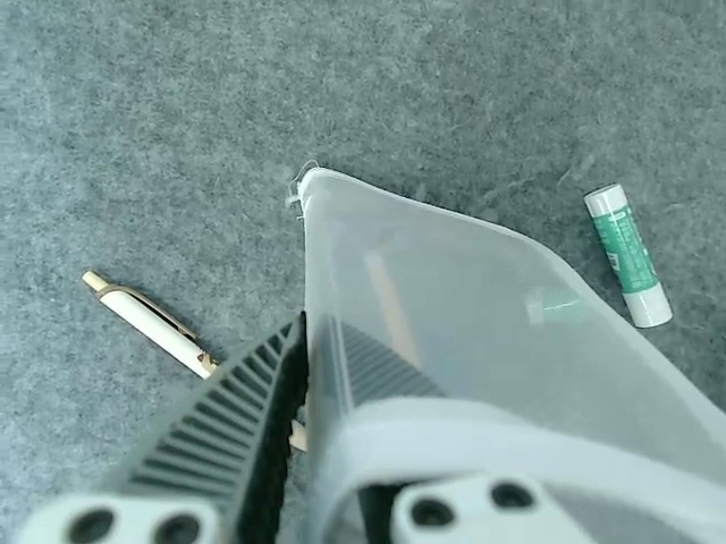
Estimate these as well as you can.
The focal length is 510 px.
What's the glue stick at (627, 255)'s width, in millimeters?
20
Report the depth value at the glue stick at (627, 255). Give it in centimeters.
26.3
